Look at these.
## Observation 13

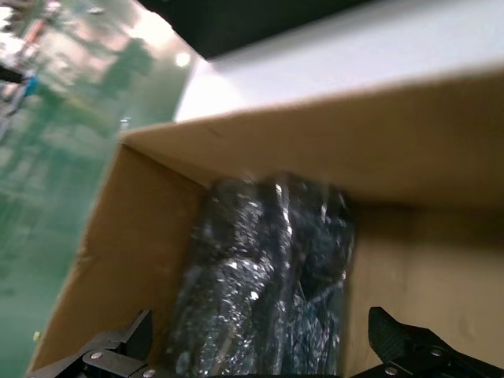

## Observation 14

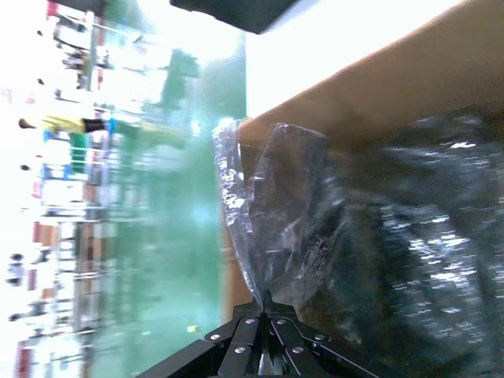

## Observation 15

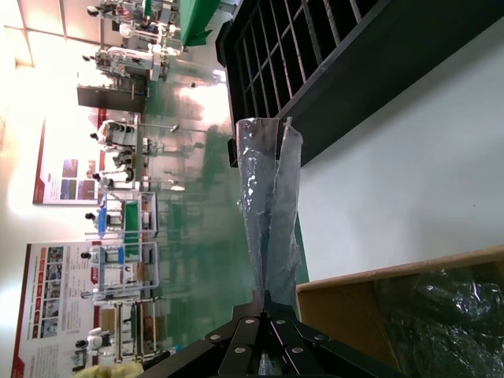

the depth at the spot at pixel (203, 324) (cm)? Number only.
381.8

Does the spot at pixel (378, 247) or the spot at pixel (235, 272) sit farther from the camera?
spot at pixel (235, 272)

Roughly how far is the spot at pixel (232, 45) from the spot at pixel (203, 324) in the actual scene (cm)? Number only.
375.5

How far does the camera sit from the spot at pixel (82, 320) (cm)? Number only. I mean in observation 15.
607.7

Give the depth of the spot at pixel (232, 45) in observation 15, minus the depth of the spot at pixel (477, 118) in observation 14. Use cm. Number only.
46.9

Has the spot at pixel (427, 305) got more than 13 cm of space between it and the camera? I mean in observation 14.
Yes

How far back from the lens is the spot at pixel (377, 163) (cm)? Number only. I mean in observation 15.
49.3

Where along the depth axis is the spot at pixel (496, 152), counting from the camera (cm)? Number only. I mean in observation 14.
22.8

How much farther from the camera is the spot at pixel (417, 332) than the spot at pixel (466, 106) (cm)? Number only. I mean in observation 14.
4.7

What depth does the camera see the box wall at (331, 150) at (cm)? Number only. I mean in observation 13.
19.7

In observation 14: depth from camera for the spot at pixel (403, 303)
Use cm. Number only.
27.6

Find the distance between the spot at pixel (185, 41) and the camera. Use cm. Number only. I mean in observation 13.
50.6

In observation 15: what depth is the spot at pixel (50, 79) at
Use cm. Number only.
683.5

